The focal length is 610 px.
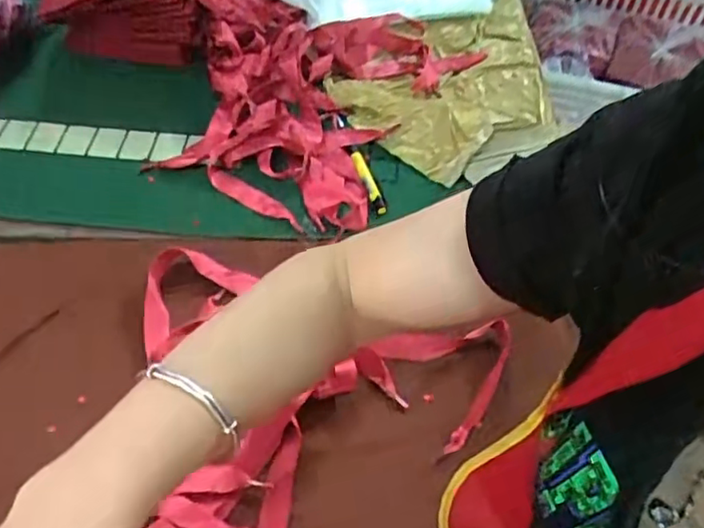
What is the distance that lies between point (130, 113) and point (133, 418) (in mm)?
641

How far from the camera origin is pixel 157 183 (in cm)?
60.6

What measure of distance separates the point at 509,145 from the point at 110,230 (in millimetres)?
396

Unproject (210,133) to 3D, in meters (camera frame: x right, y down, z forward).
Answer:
(-0.142, -0.132, 0.617)

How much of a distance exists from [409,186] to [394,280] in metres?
0.291

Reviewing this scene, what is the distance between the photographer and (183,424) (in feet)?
0.912

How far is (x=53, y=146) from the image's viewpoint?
636 mm

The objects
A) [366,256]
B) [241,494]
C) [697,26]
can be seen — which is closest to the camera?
[366,256]

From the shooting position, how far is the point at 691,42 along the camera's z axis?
1.128 metres

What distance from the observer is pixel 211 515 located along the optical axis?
0.426 m

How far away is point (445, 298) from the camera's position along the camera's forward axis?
12.49 inches

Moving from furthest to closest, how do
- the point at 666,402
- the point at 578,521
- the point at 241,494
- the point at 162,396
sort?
the point at 241,494 → the point at 162,396 → the point at 578,521 → the point at 666,402

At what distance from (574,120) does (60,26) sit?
69.9 cm

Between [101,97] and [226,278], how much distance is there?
15.58 inches

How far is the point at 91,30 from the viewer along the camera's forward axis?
0.690 metres

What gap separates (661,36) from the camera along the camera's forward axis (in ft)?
3.809

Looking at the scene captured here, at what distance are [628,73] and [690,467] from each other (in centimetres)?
109.1

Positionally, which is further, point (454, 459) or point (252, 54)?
point (252, 54)

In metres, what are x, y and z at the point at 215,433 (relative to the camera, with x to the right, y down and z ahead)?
(-0.063, 0.078, 0.281)

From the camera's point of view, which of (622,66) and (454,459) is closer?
(454,459)

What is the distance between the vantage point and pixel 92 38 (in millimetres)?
701

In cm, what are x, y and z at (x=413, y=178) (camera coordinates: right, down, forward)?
(6.1, -8.4, 60.6)

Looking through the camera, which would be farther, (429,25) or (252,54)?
(429,25)
